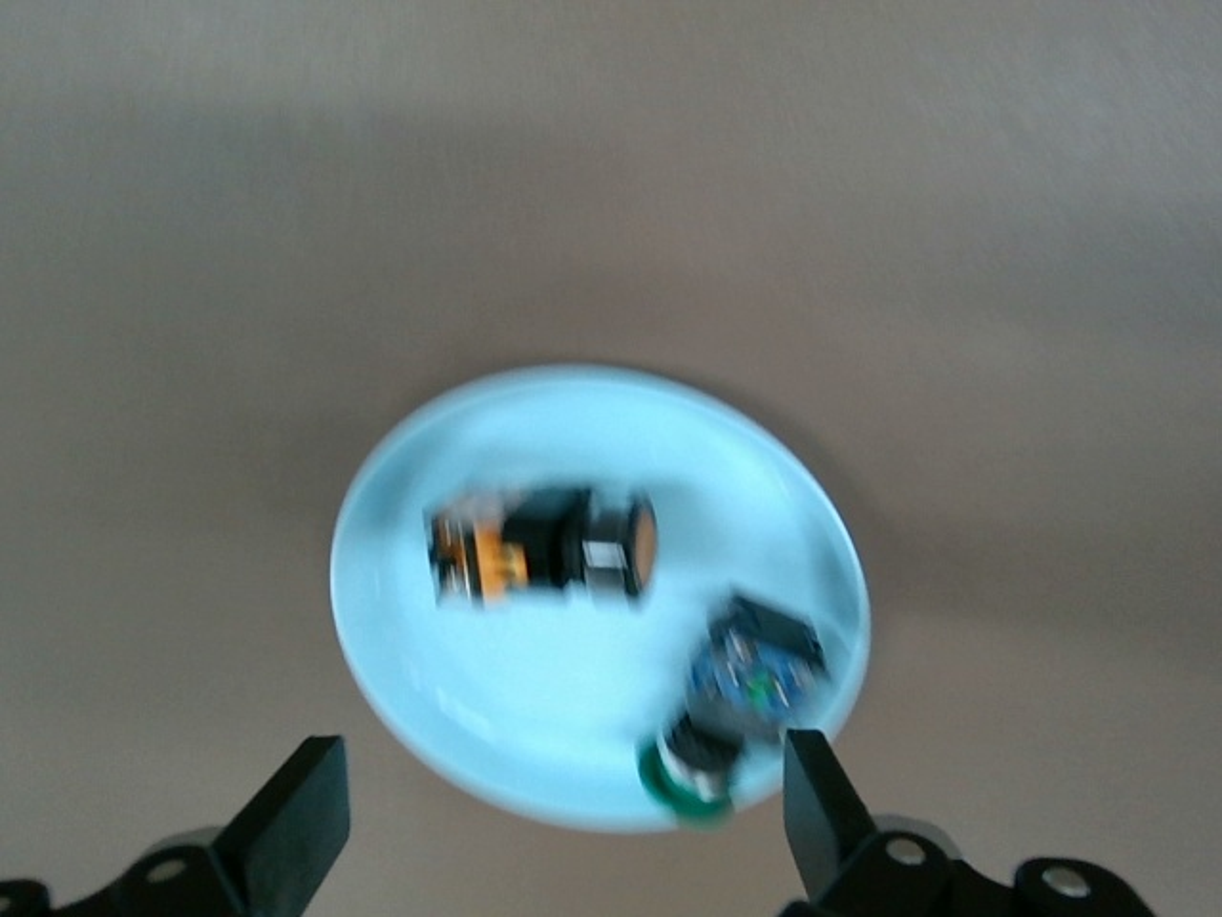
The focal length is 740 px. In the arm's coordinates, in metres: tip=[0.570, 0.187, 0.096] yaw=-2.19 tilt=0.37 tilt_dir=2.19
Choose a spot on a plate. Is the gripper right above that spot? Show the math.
Plate: pixel (527, 698)
Going straight down, the gripper lands at: (607, 586)
Offset right in the picture: about -0.037 m
Offset up in the picture: about -0.077 m
Picture right, in the arm's axes = (cos(yaw), sin(yaw)) = (cos(-2.19), sin(-2.19)) = (-0.580, -0.814)
Picture up, in the arm's axes = (-sin(yaw), cos(yaw)) = (0.814, -0.580)
Move = offset right * picture right + offset up * picture up = -0.037 * (-0.580, -0.814) + (-0.077) * (0.814, -0.580) = (-0.041, 0.075) m
New position = tip + move = (0.570, 0.187) + (-0.041, 0.075) = (0.529, 0.262) m
Distance to move = sqrt((-0.041)^2 + 0.075^2) = 0.085 m
Lined up (within 0.02 m)? 0.085 >= 0.02, so no
